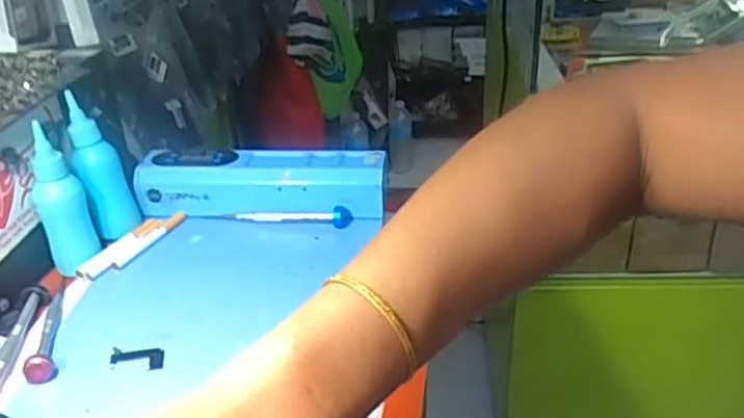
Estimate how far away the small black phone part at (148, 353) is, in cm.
44.2
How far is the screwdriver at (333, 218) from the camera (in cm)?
57.5
